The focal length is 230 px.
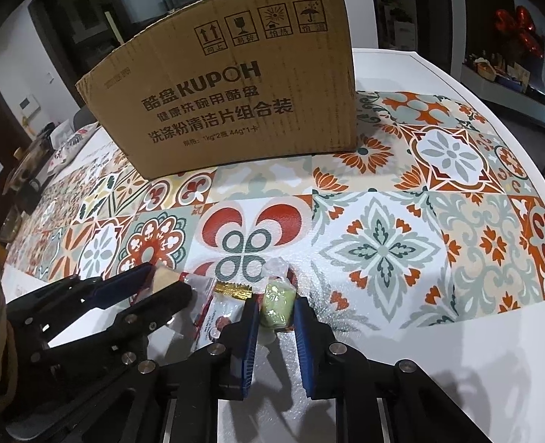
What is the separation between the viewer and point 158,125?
177mm

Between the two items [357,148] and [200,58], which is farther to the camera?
[357,148]

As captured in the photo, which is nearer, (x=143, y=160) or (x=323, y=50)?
(x=323, y=50)

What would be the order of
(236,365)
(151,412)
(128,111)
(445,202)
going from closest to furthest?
(151,412), (236,365), (445,202), (128,111)

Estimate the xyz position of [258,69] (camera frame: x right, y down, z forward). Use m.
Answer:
(-0.010, -0.103, 0.134)

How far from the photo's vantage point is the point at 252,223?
0.554ft

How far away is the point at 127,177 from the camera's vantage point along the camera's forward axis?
277mm

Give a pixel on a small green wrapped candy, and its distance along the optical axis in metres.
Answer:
(278, 306), 0.116 metres

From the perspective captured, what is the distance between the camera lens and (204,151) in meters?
0.204

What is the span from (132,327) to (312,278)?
0.103 meters

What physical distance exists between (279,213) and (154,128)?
0.454 feet

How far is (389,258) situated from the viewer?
0.128m

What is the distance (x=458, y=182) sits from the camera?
0.477 ft

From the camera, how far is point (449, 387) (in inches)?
2.87

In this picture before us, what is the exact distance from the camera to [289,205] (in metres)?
0.170

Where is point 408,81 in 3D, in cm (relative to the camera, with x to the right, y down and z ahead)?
(20.6, -22.1, 26.8)

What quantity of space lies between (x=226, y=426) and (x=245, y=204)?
156mm

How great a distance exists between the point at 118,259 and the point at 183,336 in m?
0.113
